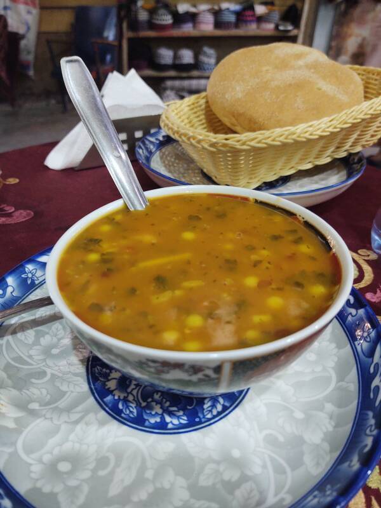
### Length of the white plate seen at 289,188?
18.3 centimetres

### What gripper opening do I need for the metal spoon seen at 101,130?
3.7 centimetres

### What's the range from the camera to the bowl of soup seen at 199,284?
30.1 centimetres

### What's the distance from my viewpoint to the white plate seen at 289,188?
48.4 centimetres

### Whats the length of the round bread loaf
14.0 centimetres

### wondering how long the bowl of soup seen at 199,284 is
15.5 centimetres

